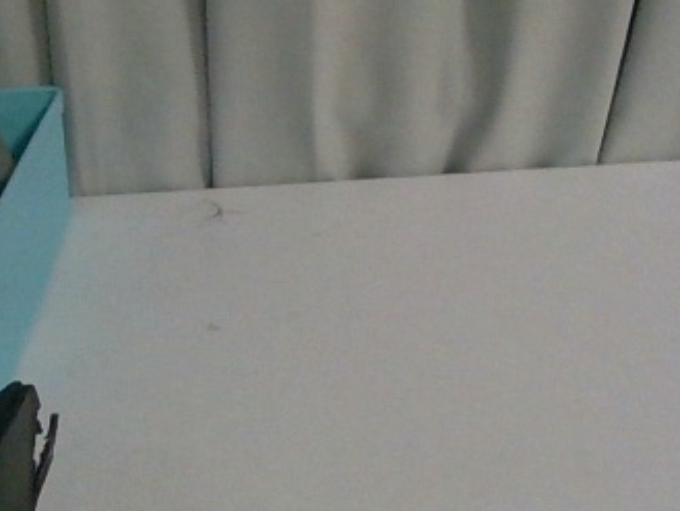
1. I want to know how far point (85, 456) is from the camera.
0.437 m
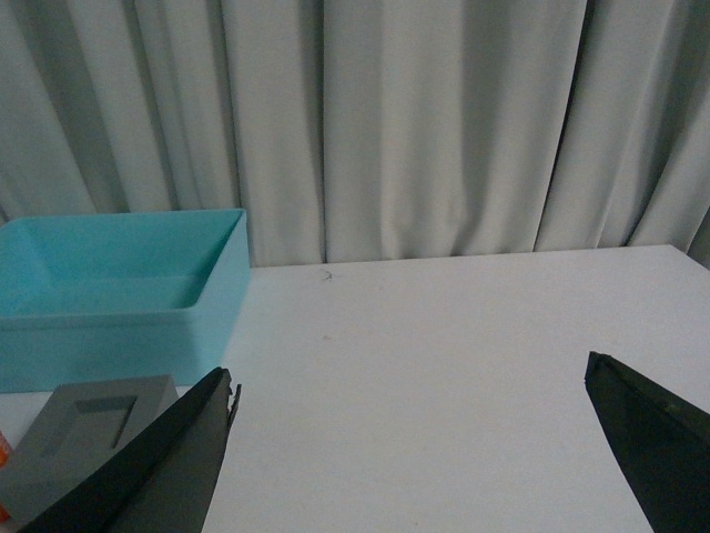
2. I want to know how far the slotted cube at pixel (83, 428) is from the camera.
0.331 m
